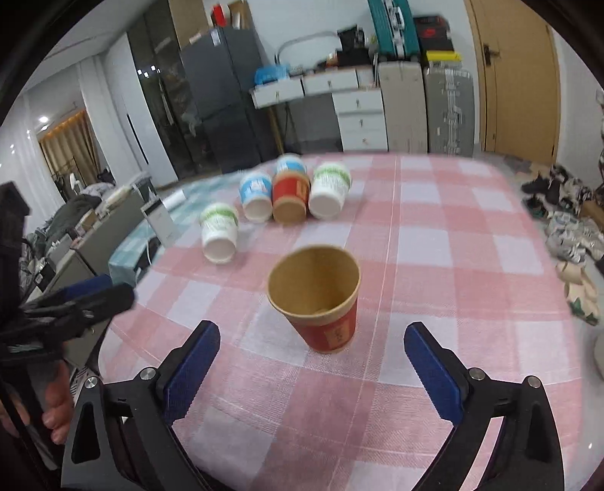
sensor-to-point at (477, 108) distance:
58.2 inches.
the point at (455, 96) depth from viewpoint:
45.4 inches.
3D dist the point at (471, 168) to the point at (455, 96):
52.4 inches.
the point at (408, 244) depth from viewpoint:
11.9 inches.
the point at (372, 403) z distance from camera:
6.6 inches.
